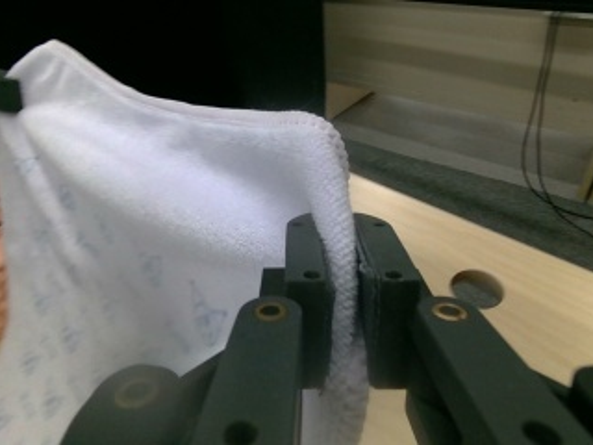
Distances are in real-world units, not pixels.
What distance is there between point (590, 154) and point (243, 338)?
1777mm

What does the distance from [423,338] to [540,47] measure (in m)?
1.374

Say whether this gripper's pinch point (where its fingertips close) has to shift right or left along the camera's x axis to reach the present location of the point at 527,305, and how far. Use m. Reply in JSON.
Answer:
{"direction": "right", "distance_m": 0.204}

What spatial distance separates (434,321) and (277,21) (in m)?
1.237

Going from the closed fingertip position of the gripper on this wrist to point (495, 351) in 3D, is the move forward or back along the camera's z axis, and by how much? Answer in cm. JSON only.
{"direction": "back", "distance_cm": 5.4}

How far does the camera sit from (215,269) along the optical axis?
0.513ft

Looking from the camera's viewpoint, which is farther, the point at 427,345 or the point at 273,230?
the point at 273,230

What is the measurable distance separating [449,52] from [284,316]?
4.794ft

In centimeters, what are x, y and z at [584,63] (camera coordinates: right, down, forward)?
(80.5, -44.2, 110.8)

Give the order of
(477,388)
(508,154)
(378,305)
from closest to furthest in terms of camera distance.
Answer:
(477,388), (378,305), (508,154)

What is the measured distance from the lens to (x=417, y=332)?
6.9 centimetres

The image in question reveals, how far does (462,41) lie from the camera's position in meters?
1.266

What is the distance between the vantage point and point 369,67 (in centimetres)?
153.6

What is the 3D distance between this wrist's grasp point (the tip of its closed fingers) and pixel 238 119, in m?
0.072

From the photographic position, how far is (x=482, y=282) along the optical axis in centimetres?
39.7

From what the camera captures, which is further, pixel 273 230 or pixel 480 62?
pixel 480 62

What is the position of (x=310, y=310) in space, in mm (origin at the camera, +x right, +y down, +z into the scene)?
(3, 17, 79)

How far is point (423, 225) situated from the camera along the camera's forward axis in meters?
0.470

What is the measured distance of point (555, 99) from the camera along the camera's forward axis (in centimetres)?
120.2

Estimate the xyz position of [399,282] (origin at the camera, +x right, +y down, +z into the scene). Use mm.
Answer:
(19, 11, 75)

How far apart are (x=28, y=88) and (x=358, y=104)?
6.362 ft

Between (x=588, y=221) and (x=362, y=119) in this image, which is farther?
(x=362, y=119)

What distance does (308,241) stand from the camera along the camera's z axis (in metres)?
0.093

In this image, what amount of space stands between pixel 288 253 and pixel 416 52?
4.879 ft

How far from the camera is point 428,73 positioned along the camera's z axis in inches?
55.02

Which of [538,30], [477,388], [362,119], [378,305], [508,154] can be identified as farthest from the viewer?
[362,119]

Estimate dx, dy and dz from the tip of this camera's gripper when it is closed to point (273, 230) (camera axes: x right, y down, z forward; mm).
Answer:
(-18, -4, 26)
